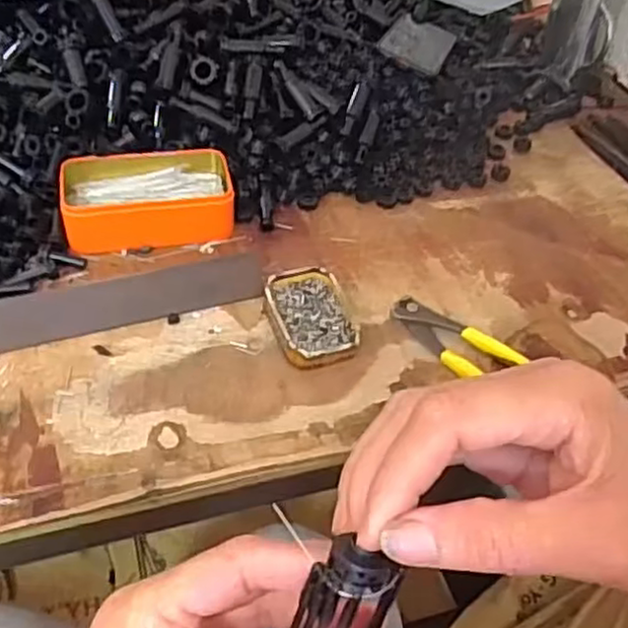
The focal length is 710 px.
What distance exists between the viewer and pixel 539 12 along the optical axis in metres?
0.91

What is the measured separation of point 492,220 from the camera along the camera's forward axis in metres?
0.67

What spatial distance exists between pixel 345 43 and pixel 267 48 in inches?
4.34

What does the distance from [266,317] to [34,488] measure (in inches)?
8.38

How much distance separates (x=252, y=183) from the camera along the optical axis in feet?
2.15

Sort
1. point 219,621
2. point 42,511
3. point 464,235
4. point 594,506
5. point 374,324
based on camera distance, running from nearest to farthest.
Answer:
1. point 594,506
2. point 219,621
3. point 42,511
4. point 374,324
5. point 464,235

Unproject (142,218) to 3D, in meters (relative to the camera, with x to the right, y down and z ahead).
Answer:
(-0.147, -0.082, 0.607)

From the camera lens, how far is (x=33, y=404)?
499 mm

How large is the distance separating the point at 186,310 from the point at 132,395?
0.09m

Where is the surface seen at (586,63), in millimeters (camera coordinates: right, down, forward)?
(319, -293, 832)

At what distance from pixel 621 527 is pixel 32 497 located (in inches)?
14.67

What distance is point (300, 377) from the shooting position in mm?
533

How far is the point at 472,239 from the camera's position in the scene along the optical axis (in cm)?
65.6

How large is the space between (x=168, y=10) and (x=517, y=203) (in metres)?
0.39

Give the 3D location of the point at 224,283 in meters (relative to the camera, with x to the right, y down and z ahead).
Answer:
(-0.072, -0.025, 0.567)

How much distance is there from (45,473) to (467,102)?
0.56m

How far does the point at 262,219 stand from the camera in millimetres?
635

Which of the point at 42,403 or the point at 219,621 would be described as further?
the point at 42,403

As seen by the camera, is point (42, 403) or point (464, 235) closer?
point (42, 403)

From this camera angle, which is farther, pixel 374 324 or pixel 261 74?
pixel 261 74

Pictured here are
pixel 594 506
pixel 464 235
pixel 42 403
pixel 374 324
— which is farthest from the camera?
pixel 464 235

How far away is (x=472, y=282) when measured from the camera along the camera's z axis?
24.21 inches

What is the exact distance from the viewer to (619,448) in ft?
0.70
